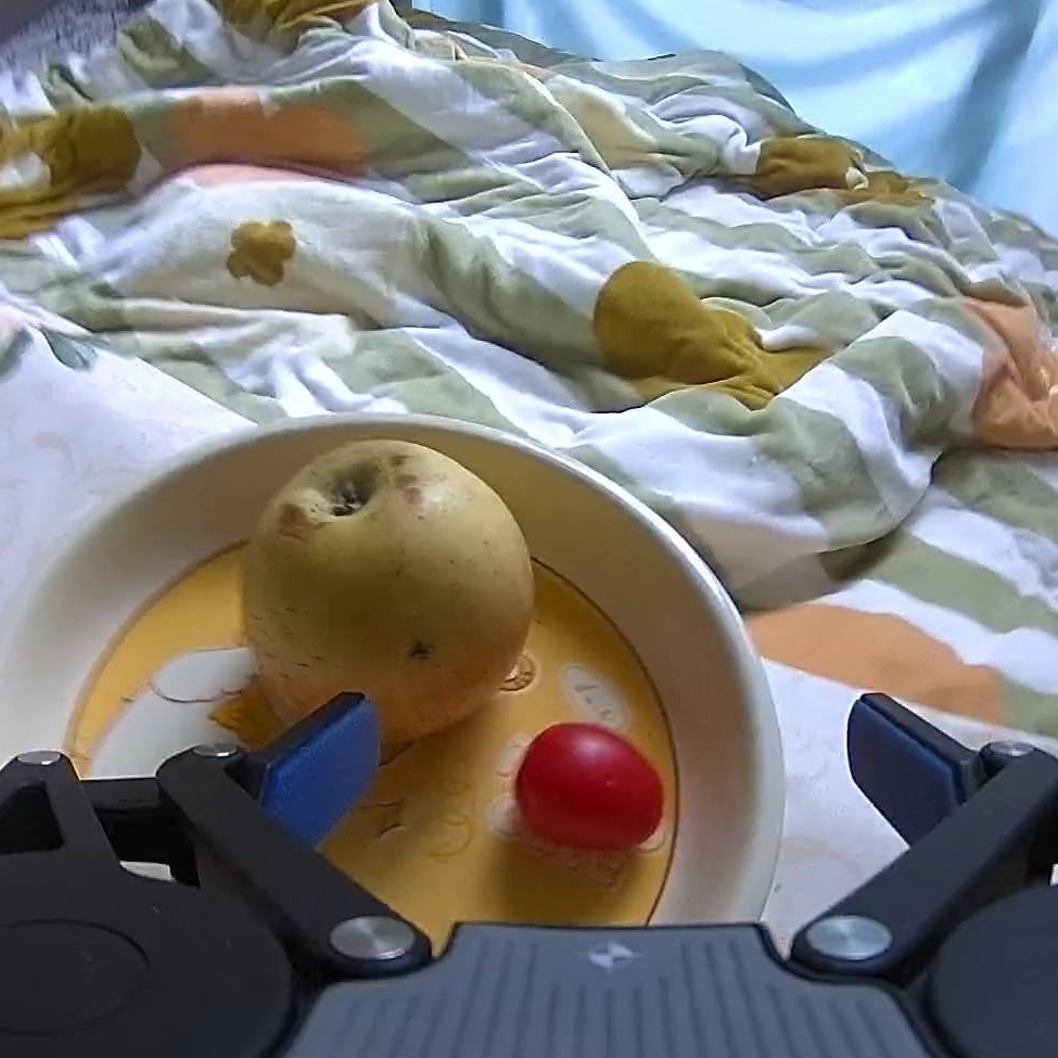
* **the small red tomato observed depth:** 171 mm.
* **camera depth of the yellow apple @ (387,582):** 162 mm.
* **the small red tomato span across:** 33 mm.
